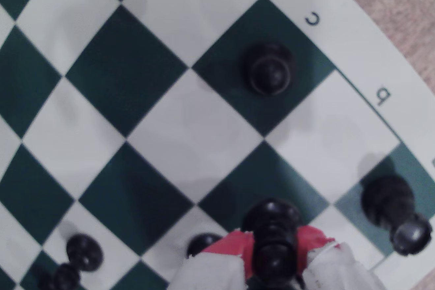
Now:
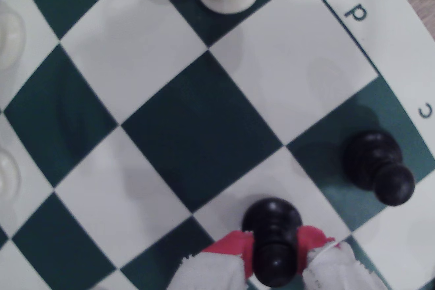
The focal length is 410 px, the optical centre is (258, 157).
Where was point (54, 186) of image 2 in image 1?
[21, 137]
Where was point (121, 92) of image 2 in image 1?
[62, 50]
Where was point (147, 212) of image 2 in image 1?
[92, 143]
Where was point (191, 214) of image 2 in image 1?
[125, 139]
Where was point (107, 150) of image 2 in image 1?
[57, 98]
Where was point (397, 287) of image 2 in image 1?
[325, 191]
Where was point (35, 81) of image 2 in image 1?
[1, 57]
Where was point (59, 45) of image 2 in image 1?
[15, 26]
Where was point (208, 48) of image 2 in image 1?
[120, 3]
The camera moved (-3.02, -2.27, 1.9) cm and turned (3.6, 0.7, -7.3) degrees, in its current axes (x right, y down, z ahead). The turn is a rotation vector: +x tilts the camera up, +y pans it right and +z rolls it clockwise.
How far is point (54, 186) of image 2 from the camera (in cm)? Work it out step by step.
In image 1: (21, 137)
Lens distortion: too large to triangulate
Estimated depth ~ 12.9 cm
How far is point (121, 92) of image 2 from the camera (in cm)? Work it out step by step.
In image 1: (62, 50)
Lens distortion: too large to triangulate
Estimated depth ~ 12.1 cm
